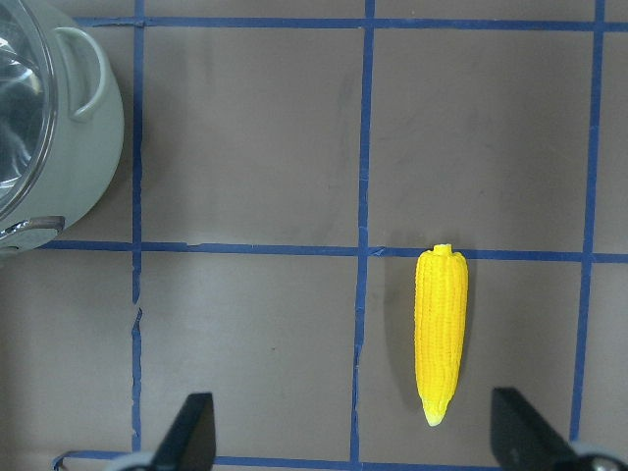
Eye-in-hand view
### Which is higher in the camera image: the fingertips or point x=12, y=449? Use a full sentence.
In the camera image, the fingertips appear higher than point x=12, y=449.

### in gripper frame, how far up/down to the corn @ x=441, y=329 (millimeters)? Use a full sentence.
The up/down offset of the corn @ x=441, y=329 from the tool axis, in the gripper's own frame, is 62 millimeters down.

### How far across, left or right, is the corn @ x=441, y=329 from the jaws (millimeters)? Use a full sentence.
The lateral offset of the corn @ x=441, y=329 from the gripper fingertips is 108 millimeters right.

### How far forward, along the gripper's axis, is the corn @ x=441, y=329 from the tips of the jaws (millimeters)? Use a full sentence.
The forward distance from the fingertips along the tool axis to the corn @ x=441, y=329 is 281 millimeters.

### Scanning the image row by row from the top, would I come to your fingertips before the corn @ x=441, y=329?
No.

